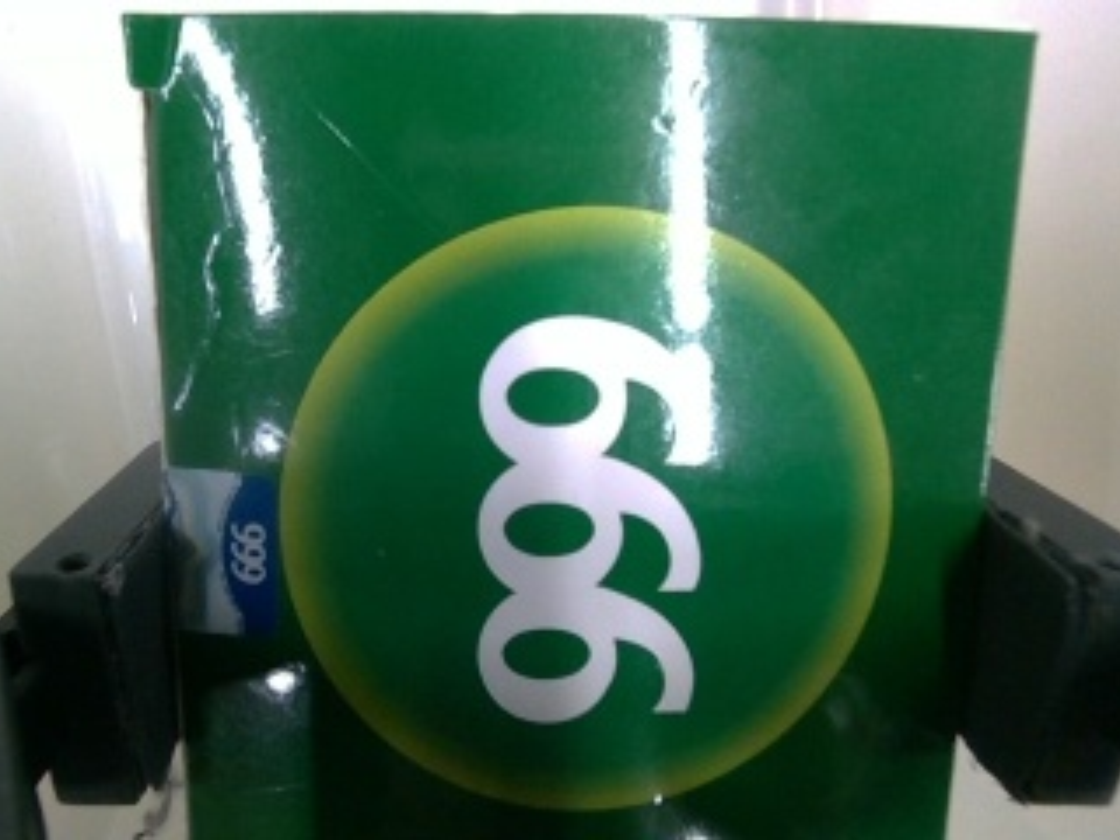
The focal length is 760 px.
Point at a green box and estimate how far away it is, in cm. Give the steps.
Location: (586, 211)
Edges: (166, 427), (985, 427)
Apparent size = 985 - 166 = 819 px
Physical size ≈ 7.7 cm
Distance from the camera = focal length · physical size / apparent size = 760 · 7.7 / 819 = 7.1 cm
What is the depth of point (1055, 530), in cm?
7.0
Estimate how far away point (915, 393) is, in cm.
7.0
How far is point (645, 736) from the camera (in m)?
0.073
